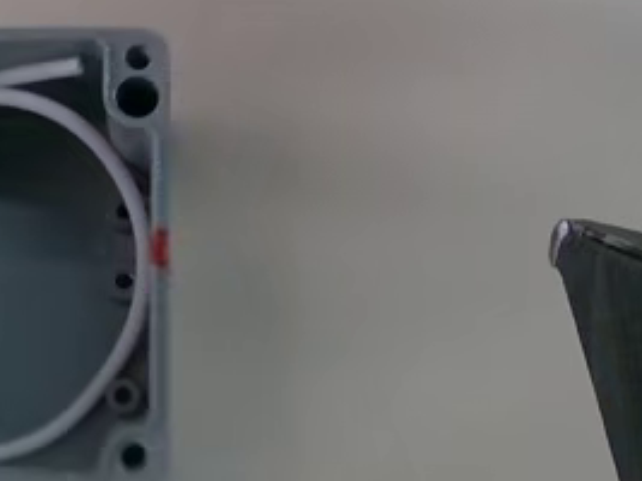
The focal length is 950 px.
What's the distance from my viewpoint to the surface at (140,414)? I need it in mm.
Estimated at 176 mm.
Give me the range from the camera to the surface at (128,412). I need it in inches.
Its depth is about 6.9 in.
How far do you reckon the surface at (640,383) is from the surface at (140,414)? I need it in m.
It's about 0.106 m.
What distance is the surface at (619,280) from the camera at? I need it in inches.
Depth: 3.8 in.
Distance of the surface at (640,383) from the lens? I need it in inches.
Looks like 3.7 in.
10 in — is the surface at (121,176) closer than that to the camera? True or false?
true
